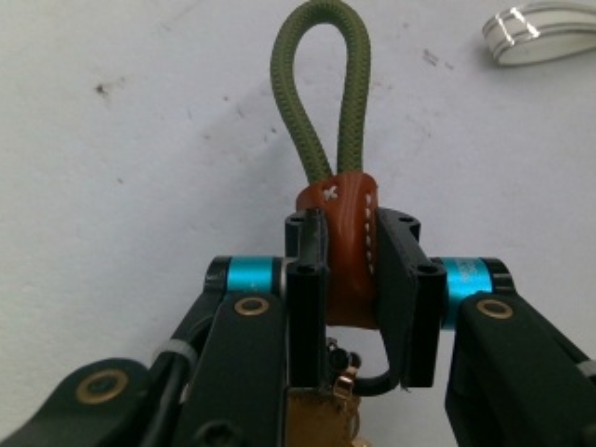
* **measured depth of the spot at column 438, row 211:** 0.162 metres.
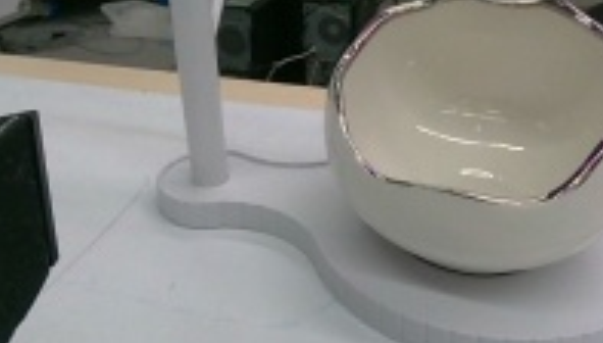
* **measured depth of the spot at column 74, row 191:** 0.383 metres.
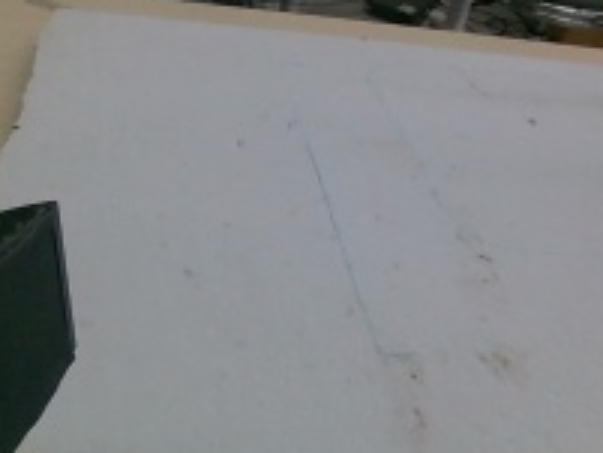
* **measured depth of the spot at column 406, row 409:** 0.207 metres.
